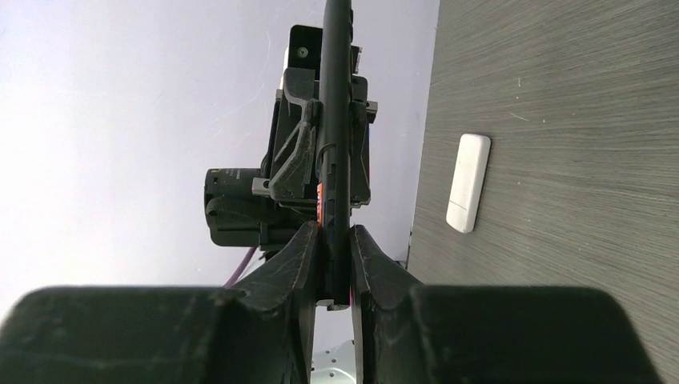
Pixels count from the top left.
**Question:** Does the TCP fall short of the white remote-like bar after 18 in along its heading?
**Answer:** no

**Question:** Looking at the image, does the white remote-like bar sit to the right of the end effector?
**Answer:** yes

